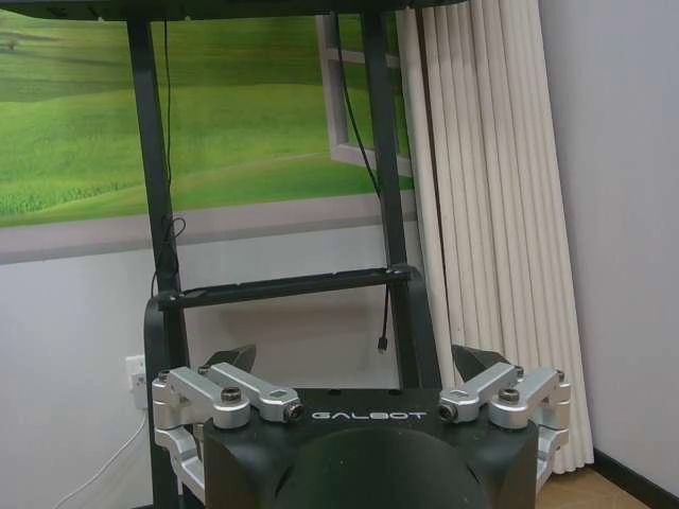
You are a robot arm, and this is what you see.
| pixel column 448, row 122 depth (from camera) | 98.8 centimetres |
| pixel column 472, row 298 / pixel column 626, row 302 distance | 33.4 centimetres |
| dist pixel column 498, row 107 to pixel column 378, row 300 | 56.8 centimetres |
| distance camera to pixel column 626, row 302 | 92.6 centimetres |
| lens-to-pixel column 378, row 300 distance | 111.4 centimetres |
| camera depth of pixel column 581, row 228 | 102.1 centimetres |
